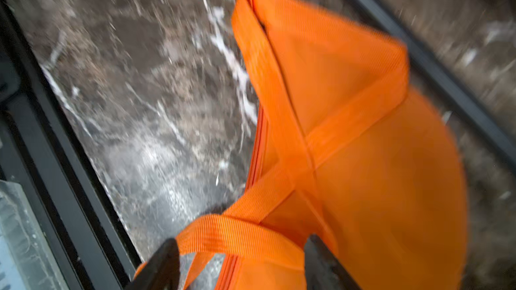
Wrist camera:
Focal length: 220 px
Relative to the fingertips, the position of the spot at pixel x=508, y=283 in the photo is lower.
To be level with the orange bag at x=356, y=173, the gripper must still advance 8.6 cm.
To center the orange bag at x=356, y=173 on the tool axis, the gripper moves 9.4 cm to the right and 3.1 cm down.
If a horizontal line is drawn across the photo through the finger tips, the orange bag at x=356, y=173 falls above it.
